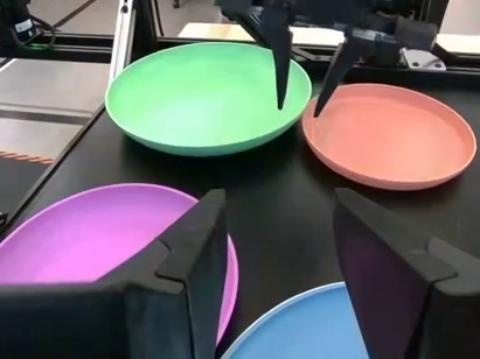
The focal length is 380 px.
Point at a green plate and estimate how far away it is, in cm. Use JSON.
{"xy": [192, 98], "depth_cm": 50.4}
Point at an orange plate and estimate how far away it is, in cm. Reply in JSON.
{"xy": [392, 139], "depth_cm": 42.9}
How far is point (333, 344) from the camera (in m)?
0.249
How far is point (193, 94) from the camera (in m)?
0.510
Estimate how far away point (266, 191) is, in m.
0.375
